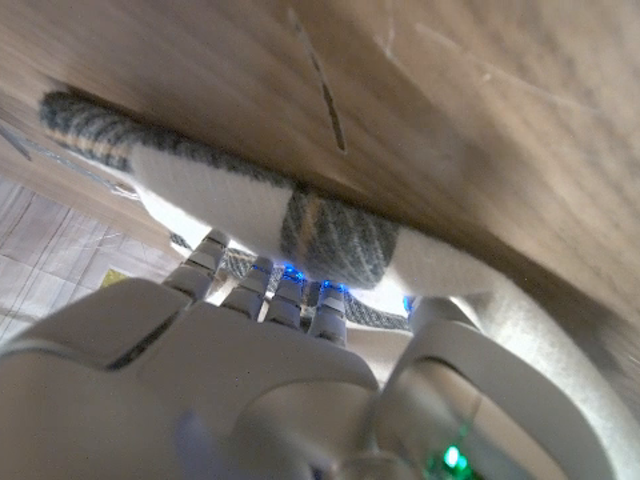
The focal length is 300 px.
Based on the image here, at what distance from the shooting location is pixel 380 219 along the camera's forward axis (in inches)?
3.60

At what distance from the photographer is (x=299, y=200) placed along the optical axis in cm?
9.3

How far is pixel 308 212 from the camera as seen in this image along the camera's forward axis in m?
0.09

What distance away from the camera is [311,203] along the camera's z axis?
92 millimetres

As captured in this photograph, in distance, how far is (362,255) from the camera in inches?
3.61
